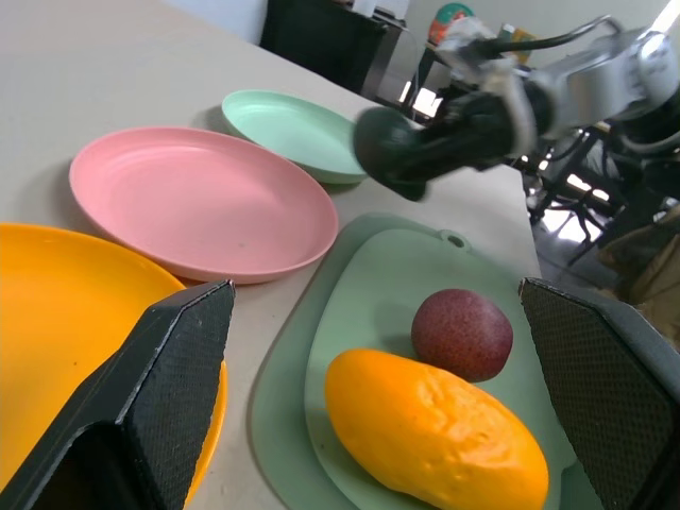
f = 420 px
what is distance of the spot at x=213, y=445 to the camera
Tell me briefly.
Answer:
164 millimetres, roughly.
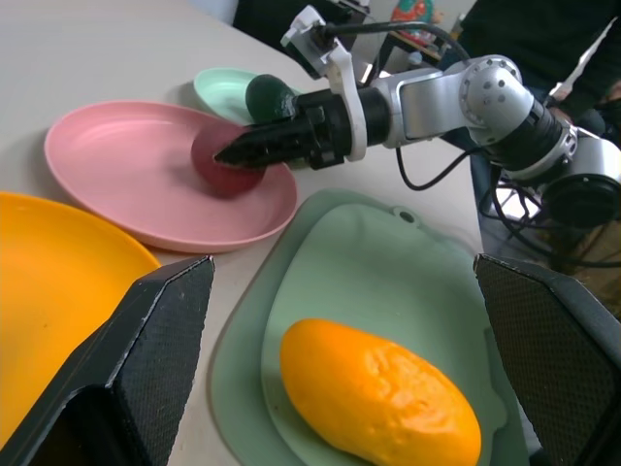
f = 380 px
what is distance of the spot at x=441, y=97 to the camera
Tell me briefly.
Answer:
303 millimetres, roughly.
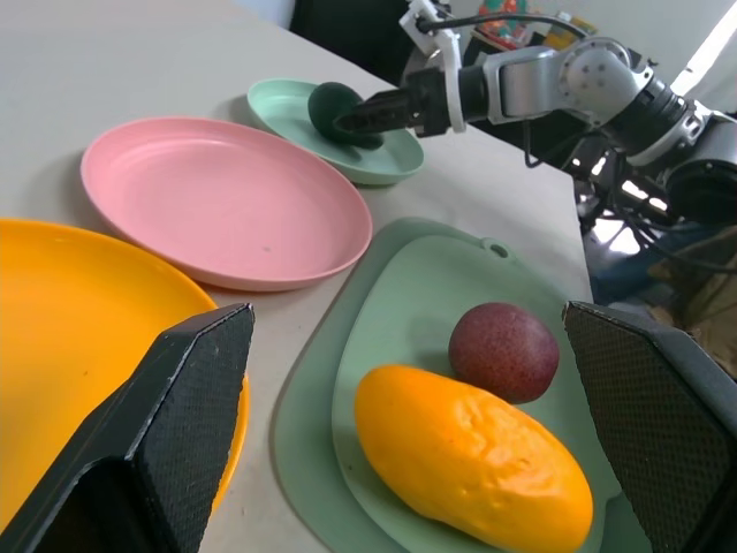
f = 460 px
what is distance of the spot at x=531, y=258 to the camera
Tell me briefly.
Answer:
438 millimetres, roughly.
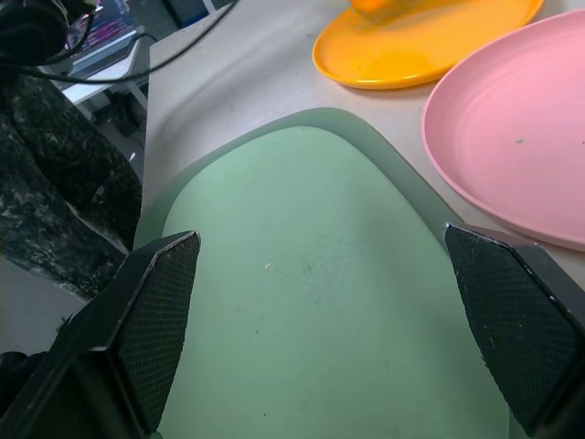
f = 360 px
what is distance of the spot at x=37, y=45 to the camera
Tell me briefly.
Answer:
338 millimetres, roughly.
